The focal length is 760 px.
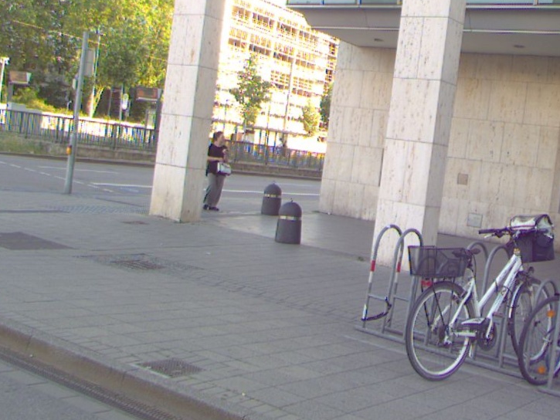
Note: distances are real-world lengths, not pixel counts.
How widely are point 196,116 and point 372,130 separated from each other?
5.82 m

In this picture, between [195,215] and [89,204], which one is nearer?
[195,215]

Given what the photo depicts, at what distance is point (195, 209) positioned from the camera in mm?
14712

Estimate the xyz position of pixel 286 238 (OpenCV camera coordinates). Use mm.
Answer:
(148, 468, 13183)

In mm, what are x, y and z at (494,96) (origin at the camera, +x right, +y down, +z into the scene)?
(4921, -2495, 16922)

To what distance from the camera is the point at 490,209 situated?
1691 cm

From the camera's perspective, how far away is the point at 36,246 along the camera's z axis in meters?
10.3

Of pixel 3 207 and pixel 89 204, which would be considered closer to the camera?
pixel 3 207

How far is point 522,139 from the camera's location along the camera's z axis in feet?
54.1

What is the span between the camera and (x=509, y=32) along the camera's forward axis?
1423 centimetres

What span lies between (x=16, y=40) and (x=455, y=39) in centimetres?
7998

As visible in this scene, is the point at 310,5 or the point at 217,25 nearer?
the point at 217,25

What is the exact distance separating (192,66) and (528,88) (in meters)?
7.42

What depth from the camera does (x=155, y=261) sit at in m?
10.3

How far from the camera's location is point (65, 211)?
47.4 ft

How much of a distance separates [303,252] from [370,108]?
24.1ft

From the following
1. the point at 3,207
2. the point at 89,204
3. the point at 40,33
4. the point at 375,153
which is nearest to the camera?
the point at 3,207

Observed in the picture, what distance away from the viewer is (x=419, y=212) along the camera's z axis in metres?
11.2

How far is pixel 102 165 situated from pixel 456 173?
16.6m

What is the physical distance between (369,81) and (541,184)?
5.07m

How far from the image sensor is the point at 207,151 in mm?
14687

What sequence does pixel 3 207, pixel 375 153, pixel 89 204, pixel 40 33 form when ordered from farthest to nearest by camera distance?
1. pixel 40 33
2. pixel 375 153
3. pixel 89 204
4. pixel 3 207

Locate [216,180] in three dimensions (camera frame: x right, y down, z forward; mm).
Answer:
(-1346, -647, 17348)
